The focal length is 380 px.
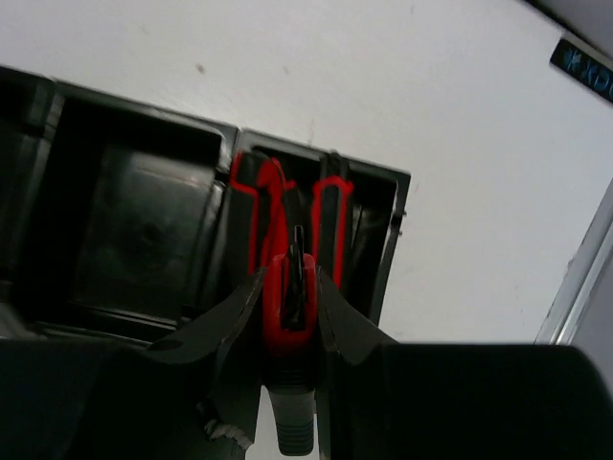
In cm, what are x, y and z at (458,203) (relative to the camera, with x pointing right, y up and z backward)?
(14.0, 3.0, -34.7)

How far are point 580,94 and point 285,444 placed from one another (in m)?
0.422

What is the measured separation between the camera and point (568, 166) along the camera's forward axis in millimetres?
362

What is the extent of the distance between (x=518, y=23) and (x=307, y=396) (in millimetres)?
405

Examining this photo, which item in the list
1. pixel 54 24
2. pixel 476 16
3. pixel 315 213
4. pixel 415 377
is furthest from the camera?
pixel 476 16

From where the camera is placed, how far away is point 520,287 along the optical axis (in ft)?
1.159

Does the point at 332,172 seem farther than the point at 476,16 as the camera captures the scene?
No

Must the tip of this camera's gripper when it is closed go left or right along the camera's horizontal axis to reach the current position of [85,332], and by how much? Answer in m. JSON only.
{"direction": "left", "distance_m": 0.150}

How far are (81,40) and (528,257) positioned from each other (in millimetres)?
439

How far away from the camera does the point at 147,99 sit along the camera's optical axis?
0.312 m

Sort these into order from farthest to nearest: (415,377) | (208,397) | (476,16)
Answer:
1. (476,16)
2. (208,397)
3. (415,377)

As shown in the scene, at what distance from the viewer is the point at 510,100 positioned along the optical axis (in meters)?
0.355

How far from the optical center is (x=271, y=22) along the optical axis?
12.84 inches

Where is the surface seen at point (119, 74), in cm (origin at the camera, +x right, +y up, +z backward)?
(-15.6, 13.4, -30.9)

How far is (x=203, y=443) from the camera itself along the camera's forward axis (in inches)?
2.74

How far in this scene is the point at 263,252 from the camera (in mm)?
238

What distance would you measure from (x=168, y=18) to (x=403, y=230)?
0.898ft

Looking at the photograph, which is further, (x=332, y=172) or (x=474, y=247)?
(x=474, y=247)

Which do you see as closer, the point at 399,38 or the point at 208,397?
the point at 208,397

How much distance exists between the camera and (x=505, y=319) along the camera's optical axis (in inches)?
13.82

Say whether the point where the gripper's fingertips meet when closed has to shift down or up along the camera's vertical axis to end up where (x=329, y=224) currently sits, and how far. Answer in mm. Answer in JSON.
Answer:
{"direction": "up", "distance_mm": 24}

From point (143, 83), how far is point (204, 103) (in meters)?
0.053

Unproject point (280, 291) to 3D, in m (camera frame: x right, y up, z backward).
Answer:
(-0.008, -0.017, -0.115)

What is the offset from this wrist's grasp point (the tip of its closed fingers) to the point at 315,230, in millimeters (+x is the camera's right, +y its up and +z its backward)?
(12, 20, -92)

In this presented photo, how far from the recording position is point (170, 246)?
1.023 ft

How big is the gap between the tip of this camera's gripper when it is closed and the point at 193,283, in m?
0.111

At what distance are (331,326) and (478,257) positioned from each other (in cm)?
30.2
